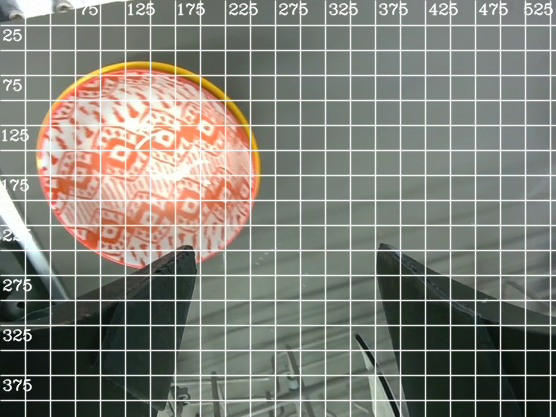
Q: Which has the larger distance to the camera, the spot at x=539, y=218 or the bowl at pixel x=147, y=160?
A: the spot at x=539, y=218
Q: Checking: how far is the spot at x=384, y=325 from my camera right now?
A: 35.6 cm
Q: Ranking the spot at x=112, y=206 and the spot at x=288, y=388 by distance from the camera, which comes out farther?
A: the spot at x=288, y=388
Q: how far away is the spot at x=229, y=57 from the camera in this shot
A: 23.8 cm
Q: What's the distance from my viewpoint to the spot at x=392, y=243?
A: 32.3 cm
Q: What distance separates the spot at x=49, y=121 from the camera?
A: 16.8 cm
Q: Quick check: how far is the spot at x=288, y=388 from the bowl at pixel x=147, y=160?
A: 26.0 cm
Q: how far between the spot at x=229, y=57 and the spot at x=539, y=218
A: 34.9 cm
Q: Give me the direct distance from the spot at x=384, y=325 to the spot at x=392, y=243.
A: 9.5 cm
